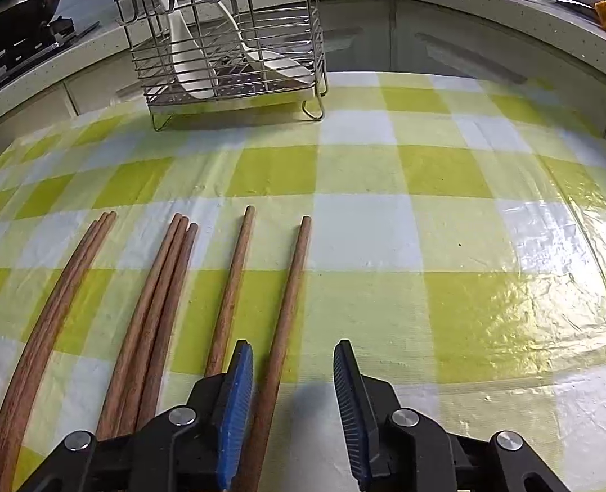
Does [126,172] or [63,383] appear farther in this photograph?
[126,172]

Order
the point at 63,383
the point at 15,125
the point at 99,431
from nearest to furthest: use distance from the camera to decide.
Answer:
the point at 99,431 → the point at 63,383 → the point at 15,125

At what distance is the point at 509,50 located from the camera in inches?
14.22

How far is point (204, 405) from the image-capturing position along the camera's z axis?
83mm

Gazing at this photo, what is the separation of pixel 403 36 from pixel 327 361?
0.643 m

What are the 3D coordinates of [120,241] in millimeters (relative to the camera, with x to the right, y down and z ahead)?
(-116, -4, 200)

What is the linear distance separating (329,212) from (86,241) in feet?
0.526

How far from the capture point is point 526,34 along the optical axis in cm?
31.0

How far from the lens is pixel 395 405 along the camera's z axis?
84mm

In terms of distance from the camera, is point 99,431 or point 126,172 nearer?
point 99,431

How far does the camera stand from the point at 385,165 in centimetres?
22.3

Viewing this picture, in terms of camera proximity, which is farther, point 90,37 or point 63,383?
point 90,37

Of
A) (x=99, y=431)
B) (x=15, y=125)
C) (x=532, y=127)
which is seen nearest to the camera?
(x=99, y=431)

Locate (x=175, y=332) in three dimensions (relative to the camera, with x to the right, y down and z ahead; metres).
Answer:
(-0.060, 0.040, 0.152)

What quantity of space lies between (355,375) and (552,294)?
0.124m

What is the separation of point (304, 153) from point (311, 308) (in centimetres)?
12.8

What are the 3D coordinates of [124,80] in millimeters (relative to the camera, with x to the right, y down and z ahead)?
(-285, -274, 461)

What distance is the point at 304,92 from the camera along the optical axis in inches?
9.85

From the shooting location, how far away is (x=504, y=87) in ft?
1.041

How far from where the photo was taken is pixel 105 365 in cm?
14.2

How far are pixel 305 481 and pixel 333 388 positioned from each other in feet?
0.129

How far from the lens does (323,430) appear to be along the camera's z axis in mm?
117

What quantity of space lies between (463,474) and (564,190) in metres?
0.222
